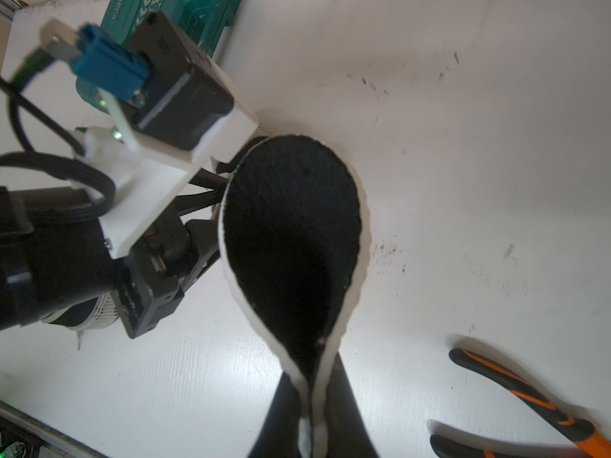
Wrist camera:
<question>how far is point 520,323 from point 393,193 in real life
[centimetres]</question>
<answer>16 cm</answer>
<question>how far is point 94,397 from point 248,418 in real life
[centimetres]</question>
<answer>25 cm</answer>
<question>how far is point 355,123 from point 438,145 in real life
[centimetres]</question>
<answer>10 cm</answer>
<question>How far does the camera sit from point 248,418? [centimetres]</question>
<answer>30 cm</answer>
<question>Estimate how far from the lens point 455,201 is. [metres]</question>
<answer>0.26 m</answer>
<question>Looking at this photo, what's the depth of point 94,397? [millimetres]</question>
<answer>375 mm</answer>
